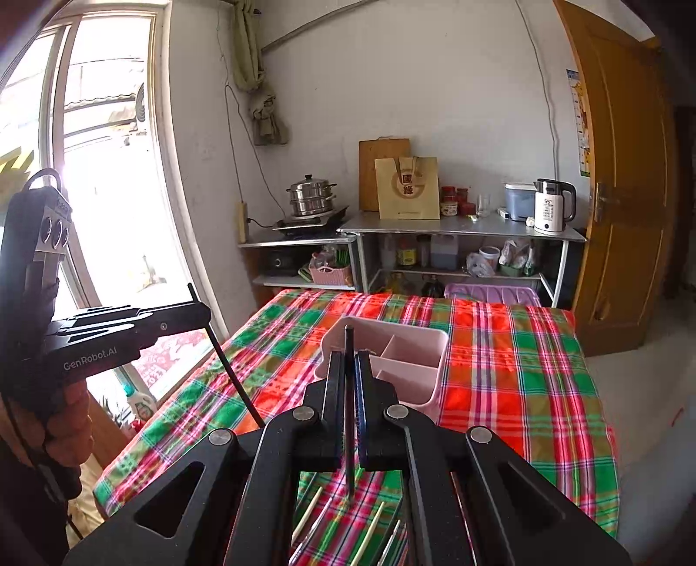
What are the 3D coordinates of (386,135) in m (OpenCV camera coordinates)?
(0.238, -0.920, 1.365)

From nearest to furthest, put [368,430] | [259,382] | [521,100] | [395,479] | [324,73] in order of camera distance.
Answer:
1. [368,430]
2. [395,479]
3. [259,382]
4. [521,100]
5. [324,73]

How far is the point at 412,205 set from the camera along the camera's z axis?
1.262 m

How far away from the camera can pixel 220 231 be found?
1.356 m

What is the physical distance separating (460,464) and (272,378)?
1.468 ft

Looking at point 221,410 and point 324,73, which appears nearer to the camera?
point 221,410

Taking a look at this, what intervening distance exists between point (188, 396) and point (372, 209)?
1405 mm

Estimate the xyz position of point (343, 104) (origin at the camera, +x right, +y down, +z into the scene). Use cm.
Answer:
(-1.5, -114.8, 134.5)

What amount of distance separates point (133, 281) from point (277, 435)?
388.2cm

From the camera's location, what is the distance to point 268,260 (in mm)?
1626

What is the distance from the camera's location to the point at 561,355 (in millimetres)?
374

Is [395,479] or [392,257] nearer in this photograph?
[395,479]

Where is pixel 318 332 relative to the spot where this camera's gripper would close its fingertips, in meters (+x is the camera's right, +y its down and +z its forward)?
(-0.062, 0.050, 0.446)

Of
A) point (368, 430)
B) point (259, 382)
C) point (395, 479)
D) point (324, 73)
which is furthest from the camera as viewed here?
point (324, 73)

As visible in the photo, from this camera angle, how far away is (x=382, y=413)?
8.0 cm

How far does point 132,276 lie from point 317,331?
3.421m

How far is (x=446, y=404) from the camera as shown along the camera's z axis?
0.358 meters

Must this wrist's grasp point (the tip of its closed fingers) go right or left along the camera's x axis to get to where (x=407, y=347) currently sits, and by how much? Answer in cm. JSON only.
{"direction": "right", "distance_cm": 7.8}

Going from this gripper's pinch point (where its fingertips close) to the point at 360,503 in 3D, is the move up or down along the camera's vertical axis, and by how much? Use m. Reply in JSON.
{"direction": "down", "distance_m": 0.214}

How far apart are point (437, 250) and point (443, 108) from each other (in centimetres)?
83.9

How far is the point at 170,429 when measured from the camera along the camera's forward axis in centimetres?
35.4

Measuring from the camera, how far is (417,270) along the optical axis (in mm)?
1529

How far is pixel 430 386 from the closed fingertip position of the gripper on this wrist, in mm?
195

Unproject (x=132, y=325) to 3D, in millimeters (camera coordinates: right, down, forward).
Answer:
(-115, 18, 110)

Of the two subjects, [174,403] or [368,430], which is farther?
[174,403]

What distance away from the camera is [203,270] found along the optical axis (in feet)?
4.303

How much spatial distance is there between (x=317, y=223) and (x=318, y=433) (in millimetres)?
1301
